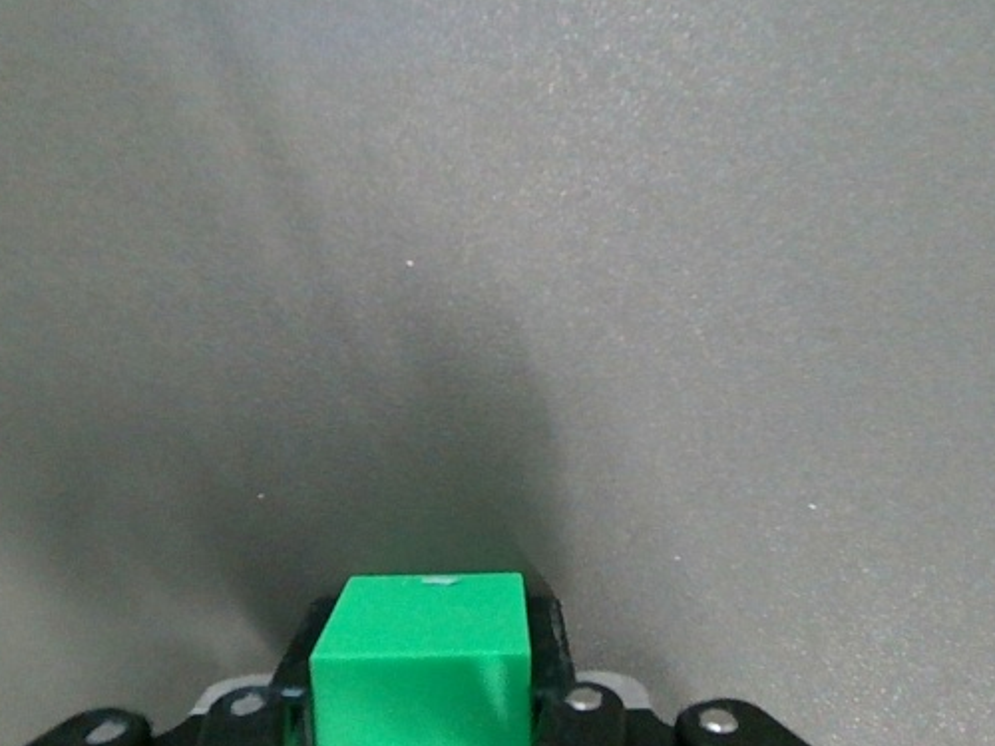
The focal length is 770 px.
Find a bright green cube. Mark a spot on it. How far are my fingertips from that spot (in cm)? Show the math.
Where the fingertips would meet: pixel (437, 676), depth ≈ 16.4 cm
Bright green cube: pixel (424, 655), depth ≈ 12.0 cm
Forward = object depth − fingertip depth = 12.0 − 16.4 = -4.4 cm
Right of the fingertips ≈ 0.1 cm
Down from the fingertips ≈ -2.0 cm
Straight-line distance = √(forward² + right² + down²) = √((-4.4)² + 0.1² + (-2.0)²) = 4.8 cm
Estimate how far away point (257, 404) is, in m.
0.15
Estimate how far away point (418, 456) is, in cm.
14.8
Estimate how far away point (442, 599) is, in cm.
14.0
